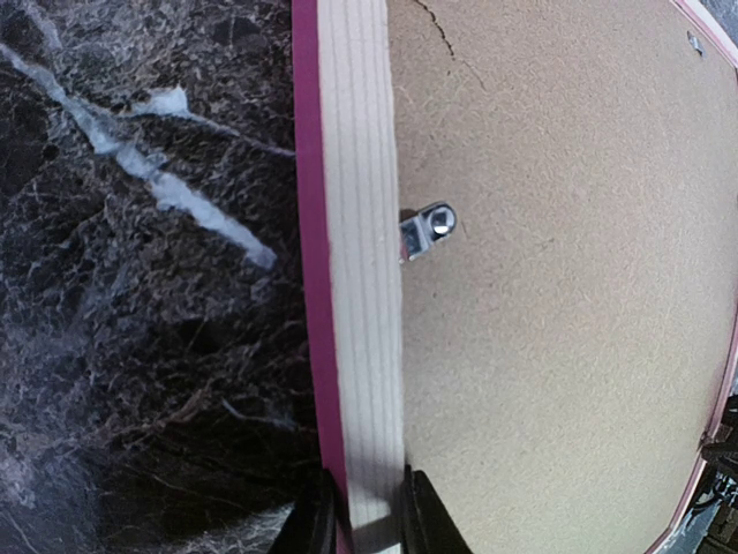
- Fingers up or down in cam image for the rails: up
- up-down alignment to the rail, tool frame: up 2.2 inches
